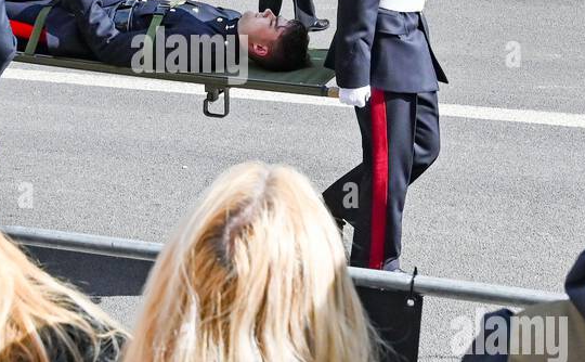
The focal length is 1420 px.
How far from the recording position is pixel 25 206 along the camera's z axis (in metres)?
6.54

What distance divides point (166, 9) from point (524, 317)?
5429 mm

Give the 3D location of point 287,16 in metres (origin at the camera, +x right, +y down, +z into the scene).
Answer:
(-0.04, -1.26, 10.93)

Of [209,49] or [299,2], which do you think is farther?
[299,2]

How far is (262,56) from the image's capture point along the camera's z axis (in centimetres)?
690

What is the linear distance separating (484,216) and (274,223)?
14.1 ft

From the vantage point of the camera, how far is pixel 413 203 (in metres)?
6.58

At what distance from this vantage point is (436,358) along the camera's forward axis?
195 inches

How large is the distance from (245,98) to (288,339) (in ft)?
20.7

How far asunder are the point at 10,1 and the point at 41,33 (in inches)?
16.9

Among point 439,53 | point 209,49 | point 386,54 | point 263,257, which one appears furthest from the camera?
point 439,53

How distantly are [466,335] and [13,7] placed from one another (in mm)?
3443

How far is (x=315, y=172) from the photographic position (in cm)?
696

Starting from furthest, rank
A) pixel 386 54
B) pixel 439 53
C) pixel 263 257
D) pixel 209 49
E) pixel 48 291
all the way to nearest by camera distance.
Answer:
1. pixel 439 53
2. pixel 209 49
3. pixel 386 54
4. pixel 48 291
5. pixel 263 257

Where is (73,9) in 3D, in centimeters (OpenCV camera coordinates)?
(-111, -87, 712)

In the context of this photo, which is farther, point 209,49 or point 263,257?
point 209,49

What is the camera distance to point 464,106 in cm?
817

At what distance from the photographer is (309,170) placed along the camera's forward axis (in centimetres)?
700

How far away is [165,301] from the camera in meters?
2.22

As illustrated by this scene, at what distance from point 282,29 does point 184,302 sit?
15.8 feet

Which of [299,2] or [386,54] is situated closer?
[386,54]

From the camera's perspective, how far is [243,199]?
2.23 metres

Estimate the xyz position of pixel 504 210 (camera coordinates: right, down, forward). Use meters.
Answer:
(0.94, 0.13, 6.47)
